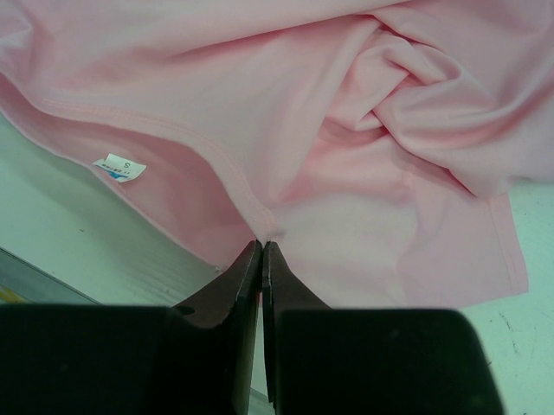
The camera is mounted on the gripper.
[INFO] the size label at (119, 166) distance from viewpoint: 9.0 inches
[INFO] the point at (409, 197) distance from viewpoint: 10.5 inches
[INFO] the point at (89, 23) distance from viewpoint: 9.1 inches
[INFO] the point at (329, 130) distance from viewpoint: 10.1 inches
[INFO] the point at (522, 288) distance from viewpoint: 10.9 inches
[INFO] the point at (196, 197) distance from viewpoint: 9.5 inches
